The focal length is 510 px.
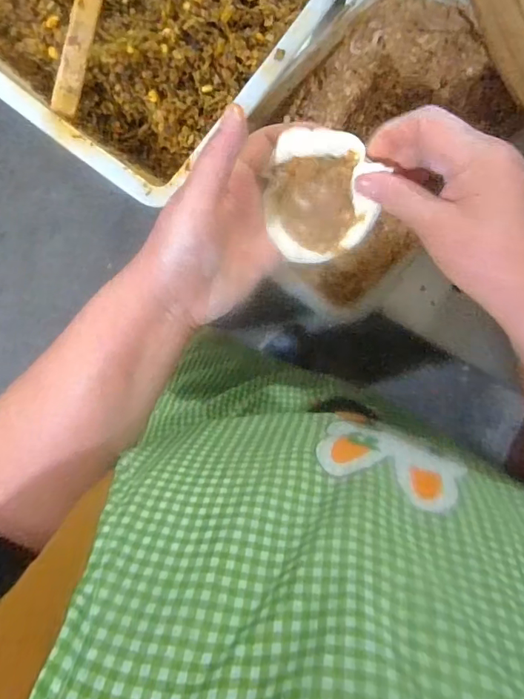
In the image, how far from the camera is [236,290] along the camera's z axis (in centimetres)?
32.4

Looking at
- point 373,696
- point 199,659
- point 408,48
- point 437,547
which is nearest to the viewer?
point 373,696

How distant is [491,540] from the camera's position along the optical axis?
0.893 feet

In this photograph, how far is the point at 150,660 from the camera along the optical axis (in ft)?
0.702

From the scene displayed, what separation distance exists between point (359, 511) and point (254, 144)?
212mm

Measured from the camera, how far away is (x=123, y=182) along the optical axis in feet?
1.338

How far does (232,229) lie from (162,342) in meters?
0.080

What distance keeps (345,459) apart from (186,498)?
0.284 ft

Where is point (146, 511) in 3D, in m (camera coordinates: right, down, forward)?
(-0.056, 0.068, 0.268)

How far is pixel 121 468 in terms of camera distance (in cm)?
30.5

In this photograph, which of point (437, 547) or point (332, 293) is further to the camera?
point (332, 293)

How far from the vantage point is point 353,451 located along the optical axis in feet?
1.017

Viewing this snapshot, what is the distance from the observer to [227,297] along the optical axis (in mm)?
320

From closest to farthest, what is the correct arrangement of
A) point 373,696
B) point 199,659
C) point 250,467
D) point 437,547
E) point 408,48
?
point 373,696, point 199,659, point 437,547, point 250,467, point 408,48

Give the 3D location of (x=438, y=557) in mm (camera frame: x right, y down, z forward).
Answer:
(75, 80, 251)

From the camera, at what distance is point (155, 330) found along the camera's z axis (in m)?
0.306

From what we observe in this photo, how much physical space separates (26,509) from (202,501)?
0.347ft

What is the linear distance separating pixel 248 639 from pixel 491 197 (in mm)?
224

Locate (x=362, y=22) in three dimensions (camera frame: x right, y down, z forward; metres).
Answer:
(0.097, -0.314, 0.419)

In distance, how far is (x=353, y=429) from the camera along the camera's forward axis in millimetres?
346

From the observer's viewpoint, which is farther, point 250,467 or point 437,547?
point 250,467

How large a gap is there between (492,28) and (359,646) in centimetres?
34.2

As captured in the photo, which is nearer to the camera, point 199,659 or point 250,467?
point 199,659
